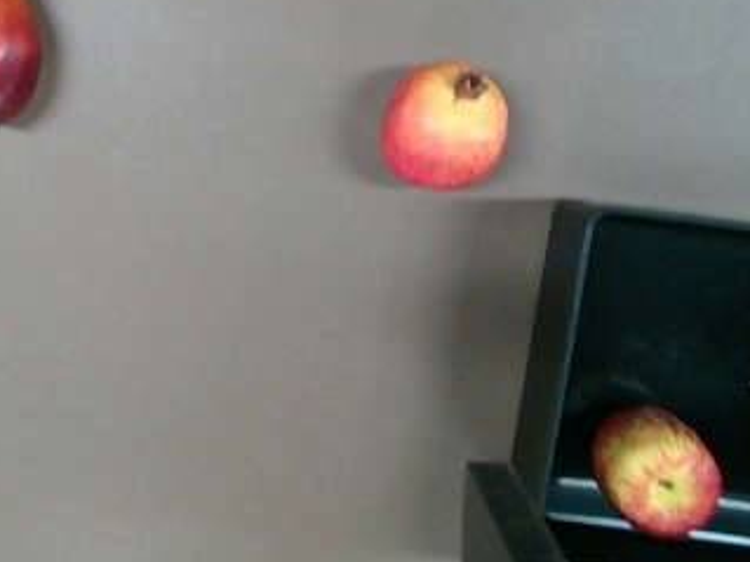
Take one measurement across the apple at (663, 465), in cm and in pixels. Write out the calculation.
Physical size ~ 6.8 cm
Edges: (617, 512), (695, 433)
Size in the image = sqrt((695 - 617)**2 + (512 - 433)**2) = 111 px
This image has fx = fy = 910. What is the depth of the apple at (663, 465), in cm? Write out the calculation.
Distance from the camera = focal length * physical size / size in the image = 910 * 6.8 / 111 = 55.7 cm
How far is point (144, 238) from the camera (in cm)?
62.6
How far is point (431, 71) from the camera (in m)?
0.548
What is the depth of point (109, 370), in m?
0.638
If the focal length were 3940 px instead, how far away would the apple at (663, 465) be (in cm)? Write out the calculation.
Distance from the camera = focal length * physical size / size in the image = 3940 * 6.8 / 111 = 241.4 cm
